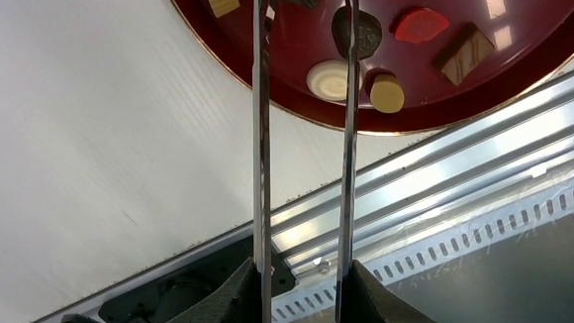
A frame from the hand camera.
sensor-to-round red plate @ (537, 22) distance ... 25.4 cm
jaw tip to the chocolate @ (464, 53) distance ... 19.3 cm
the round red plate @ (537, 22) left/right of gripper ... Right
